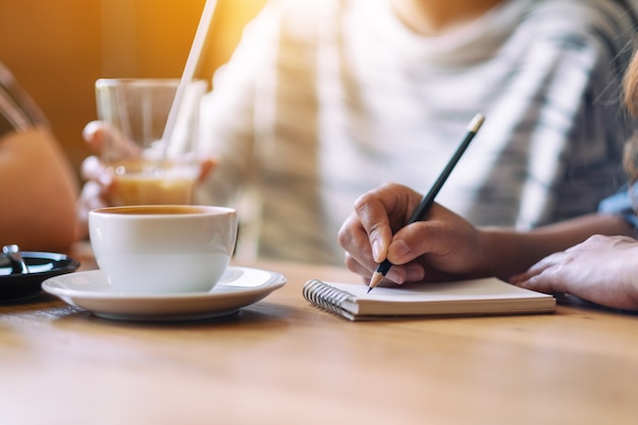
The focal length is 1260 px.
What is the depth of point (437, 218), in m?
0.869
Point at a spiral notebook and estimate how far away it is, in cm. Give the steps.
Position in the image: (427, 300)
Endpoints: (305, 298), (553, 300)
Apparent size = √((553 − 305)² + (300 − 298)²) = 248 px
Physical size ≈ 15.6 cm
Distance from the camera = focal length × physical size / apparent size = 1260 × 15.6 / 248 = 79.3 cm
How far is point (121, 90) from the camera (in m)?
1.112
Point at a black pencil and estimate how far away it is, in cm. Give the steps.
Position in the image: (433, 193)
Endpoints: (368, 290), (482, 115)
Apparent size = √((482 − 368)² + (290 − 115)²) = 209 px
Physical size ≈ 14.4 cm
Distance from the camera = focal length × physical size / apparent size = 1260 × 14.4 / 209 = 86.8 cm
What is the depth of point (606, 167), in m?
1.279
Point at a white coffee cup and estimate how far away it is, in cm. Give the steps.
Position in the image: (163, 247)
Endpoints: (92, 247), (233, 246)
Apparent size = √((233 − 92)² + (247 − 246)²) = 141 px
Physical size ≈ 8.5 cm
Distance from the camera = focal length × physical size / apparent size = 1260 × 8.5 / 141 = 76.0 cm
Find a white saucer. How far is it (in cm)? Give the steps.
Position in the image: (164, 304)
Endpoints: (44, 289), (284, 283)
Apparent size = √((284 − 44)² + (289 − 283)²) = 240 px
Physical size ≈ 14.2 cm
Distance from the camera = focal length × physical size / apparent size = 1260 × 14.2 / 240 = 74.5 cm
